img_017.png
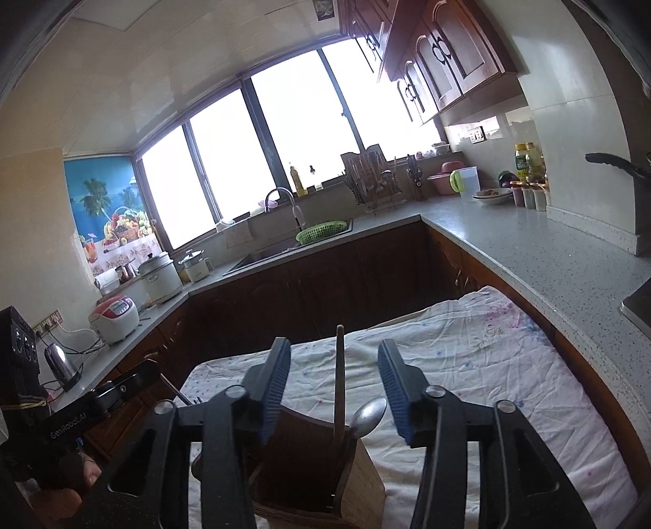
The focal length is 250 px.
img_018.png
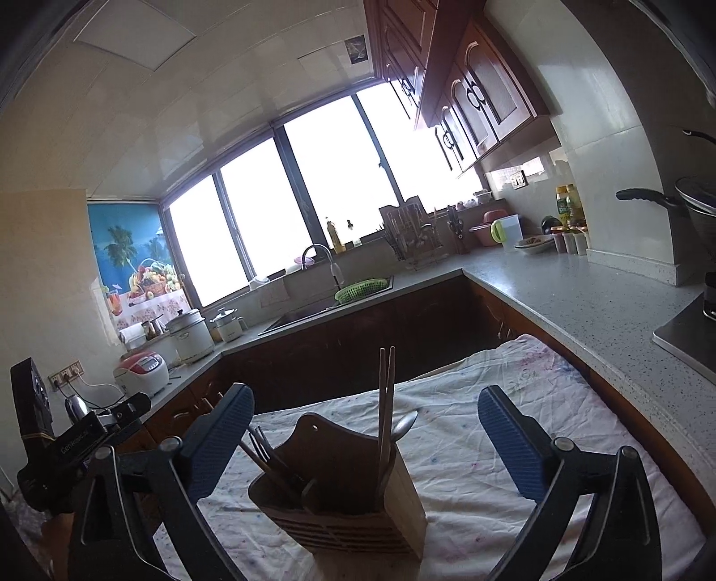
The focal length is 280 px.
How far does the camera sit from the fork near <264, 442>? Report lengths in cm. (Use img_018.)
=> About 25 centimeters from the camera.
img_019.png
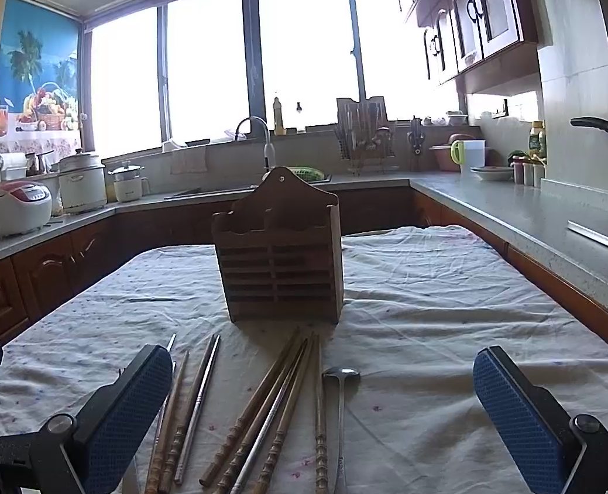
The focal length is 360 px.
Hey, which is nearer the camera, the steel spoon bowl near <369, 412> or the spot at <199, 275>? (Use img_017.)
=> The steel spoon bowl near <369, 412> is in front.
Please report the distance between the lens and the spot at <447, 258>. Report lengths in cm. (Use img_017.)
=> It's about 89 centimeters away.
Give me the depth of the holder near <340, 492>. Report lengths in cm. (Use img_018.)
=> Looks like 21 centimeters.
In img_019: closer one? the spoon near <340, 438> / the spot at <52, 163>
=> It's the spoon near <340, 438>.
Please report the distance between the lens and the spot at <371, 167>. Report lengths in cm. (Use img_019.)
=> About 183 centimeters from the camera.
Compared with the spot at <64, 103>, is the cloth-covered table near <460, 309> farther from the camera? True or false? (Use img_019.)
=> False.
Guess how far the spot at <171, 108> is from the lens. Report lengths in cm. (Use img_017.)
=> About 145 centimeters.
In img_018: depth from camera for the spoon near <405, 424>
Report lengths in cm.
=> 21 centimeters.
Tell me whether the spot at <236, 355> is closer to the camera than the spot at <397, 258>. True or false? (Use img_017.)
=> False.
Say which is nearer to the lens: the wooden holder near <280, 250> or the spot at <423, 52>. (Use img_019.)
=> The wooden holder near <280, 250> is closer.
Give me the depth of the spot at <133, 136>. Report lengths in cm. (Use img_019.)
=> It's about 225 centimeters away.
